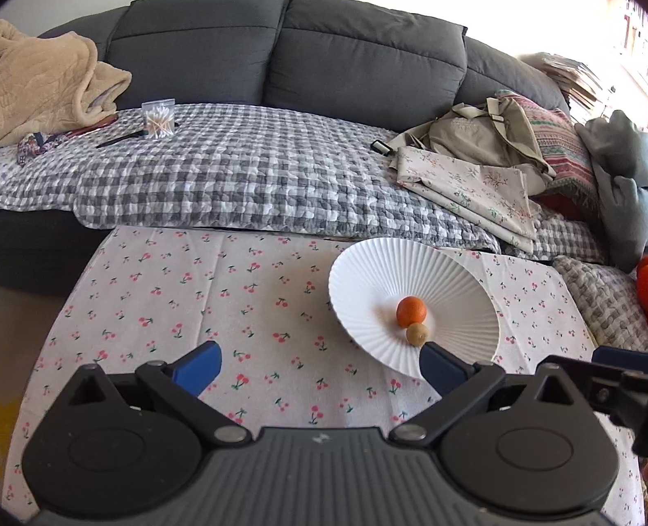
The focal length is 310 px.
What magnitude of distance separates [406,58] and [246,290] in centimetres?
83.0

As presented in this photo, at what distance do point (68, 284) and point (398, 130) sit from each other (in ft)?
3.10

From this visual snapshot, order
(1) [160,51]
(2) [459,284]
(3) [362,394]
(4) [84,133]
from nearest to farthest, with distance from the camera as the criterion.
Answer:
(3) [362,394] → (2) [459,284] → (4) [84,133] → (1) [160,51]

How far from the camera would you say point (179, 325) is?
299mm

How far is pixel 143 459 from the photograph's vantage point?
1.73 inches

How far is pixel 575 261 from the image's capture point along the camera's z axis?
48.3 cm

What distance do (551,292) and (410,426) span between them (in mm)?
544

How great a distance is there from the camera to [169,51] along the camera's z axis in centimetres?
68.3

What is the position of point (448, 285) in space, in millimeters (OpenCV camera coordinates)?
(167, 29, 384)

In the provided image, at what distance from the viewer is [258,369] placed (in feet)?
0.93

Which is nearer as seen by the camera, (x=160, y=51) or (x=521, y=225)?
(x=521, y=225)

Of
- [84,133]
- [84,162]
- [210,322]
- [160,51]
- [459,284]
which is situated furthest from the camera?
[160,51]

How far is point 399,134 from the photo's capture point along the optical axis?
80.9 cm

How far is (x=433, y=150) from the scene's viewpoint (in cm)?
71.0

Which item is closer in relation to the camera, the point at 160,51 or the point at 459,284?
the point at 459,284

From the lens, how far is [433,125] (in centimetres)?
77.2

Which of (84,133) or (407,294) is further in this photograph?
(84,133)

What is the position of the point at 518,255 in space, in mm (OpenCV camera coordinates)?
(362, -17, 487)

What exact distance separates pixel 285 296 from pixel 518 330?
13.17 inches

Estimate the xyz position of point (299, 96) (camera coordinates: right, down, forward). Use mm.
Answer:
(-70, -480, 787)

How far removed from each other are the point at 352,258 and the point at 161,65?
86.8 centimetres

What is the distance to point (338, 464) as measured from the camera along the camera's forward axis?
50mm

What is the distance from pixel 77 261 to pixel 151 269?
0.839ft
